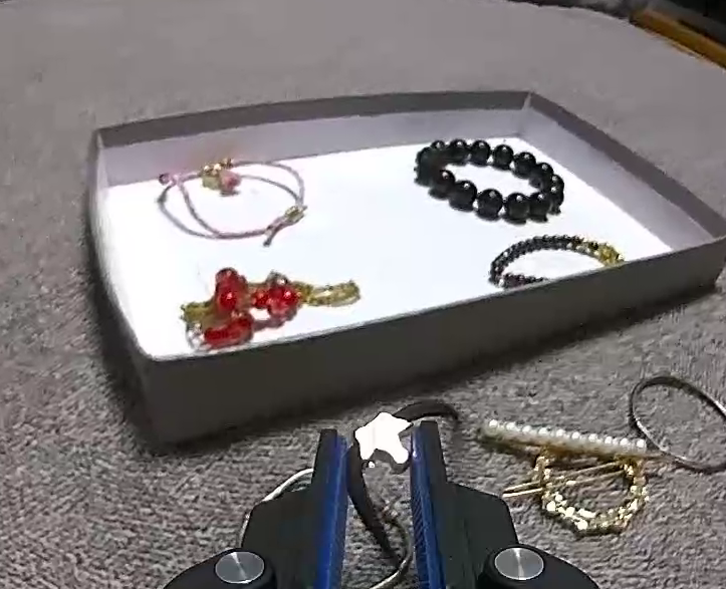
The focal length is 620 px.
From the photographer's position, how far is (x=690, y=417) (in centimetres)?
21.5

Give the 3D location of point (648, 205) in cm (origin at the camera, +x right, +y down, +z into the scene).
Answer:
(16.8, -5.3, 33.5)

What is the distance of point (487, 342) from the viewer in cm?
22.4

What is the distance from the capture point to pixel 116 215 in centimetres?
28.8

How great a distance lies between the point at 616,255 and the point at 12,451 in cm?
28.3

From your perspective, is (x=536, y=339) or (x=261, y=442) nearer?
(x=261, y=442)

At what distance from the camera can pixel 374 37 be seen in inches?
23.77

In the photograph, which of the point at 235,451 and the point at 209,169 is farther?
the point at 209,169

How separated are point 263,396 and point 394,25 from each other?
0.57 metres

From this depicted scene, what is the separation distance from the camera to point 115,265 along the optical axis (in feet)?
0.83

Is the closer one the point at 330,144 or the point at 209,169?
the point at 209,169

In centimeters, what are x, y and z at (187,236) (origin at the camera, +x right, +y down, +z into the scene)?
(-8.2, -2.7, 27.9)

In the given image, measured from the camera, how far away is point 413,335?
0.20 m

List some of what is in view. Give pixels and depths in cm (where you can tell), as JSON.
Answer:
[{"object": "small dark beaded bracelet", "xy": [548, 258]}, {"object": "pink cord bracelet", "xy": [232, 201]}, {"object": "grey tray", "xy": [634, 291], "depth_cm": 25.5}, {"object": "black bead bracelet", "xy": [490, 178]}, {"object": "white star charm", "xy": [383, 438], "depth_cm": 13.0}, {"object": "thin metal bangle", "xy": [684, 421]}]

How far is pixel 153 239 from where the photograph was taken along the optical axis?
27.4 cm

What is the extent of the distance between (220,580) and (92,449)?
0.13 metres

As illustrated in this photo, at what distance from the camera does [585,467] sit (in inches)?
7.61

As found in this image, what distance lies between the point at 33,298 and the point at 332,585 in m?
0.20
